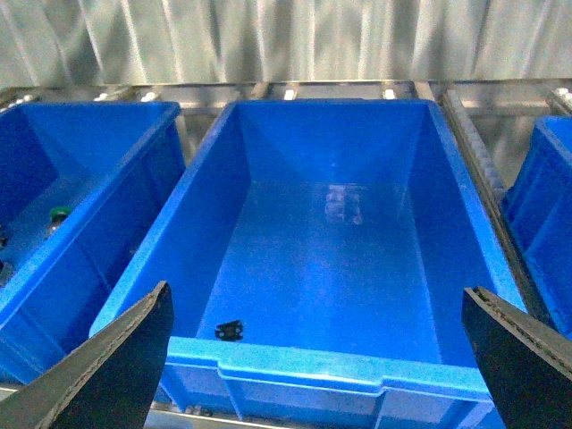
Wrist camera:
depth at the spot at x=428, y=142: 59cm
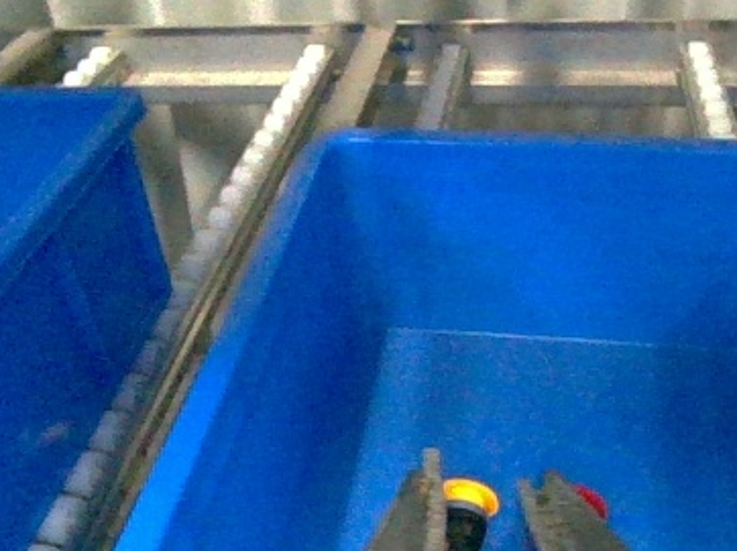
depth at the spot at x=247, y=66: 103cm
